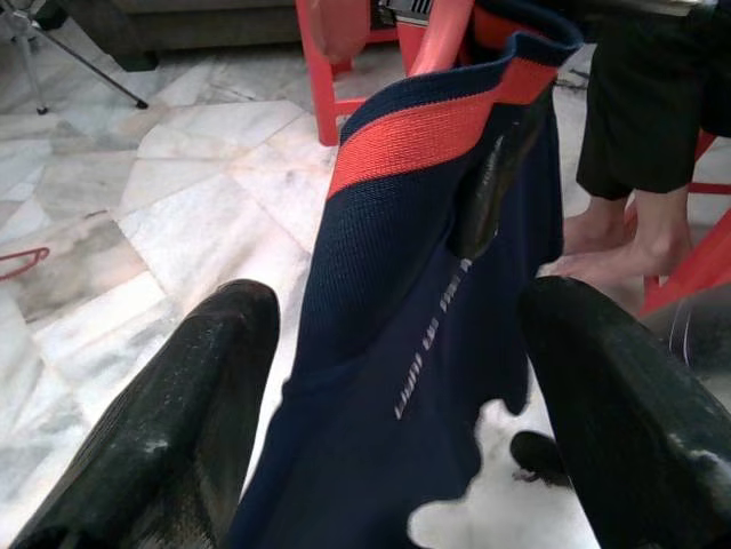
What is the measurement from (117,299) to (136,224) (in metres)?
0.224

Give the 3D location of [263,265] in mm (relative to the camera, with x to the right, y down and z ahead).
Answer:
(-248, -14, 1082)

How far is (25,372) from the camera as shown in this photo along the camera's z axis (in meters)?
1.036

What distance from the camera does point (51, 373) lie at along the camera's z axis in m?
1.023

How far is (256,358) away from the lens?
85mm

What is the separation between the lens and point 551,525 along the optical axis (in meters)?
0.735

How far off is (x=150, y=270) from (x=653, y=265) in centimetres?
109.1

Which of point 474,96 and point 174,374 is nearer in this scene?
point 174,374

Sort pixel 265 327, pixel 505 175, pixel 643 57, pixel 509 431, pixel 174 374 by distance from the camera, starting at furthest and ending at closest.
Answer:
pixel 509 431, pixel 643 57, pixel 505 175, pixel 265 327, pixel 174 374

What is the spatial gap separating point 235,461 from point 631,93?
740mm

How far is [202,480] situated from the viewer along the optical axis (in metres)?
0.061

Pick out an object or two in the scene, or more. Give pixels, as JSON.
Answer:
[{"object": "fabric", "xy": [388, 376]}]

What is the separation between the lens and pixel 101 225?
1238 millimetres

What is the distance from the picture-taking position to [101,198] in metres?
1.295

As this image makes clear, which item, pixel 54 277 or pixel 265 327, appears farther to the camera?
pixel 54 277

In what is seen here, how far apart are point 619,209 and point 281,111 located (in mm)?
960

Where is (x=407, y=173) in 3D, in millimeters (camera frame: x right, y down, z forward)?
(9, -24, 114)

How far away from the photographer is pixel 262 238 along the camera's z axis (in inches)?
44.32
